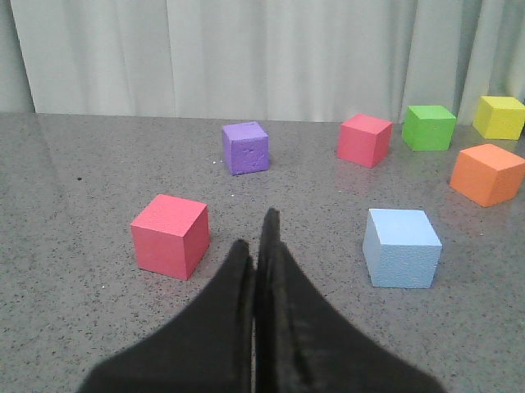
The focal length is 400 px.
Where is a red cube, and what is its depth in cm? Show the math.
Location: (170, 231)
Opposite edges: (161, 274), (178, 198)
Apparent size = √((178 - 161)² + (274 - 198)²) = 78 px
True size ≈ 8.3 cm
Distance = focal length · true size / apparent size = 400 · 8.3 / 78 = 42.6 cm
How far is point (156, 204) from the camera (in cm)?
44.0
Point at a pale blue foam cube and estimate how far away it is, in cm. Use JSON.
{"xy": [402, 245], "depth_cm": 39.3}
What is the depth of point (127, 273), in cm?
43.6
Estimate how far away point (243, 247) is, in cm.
12.0
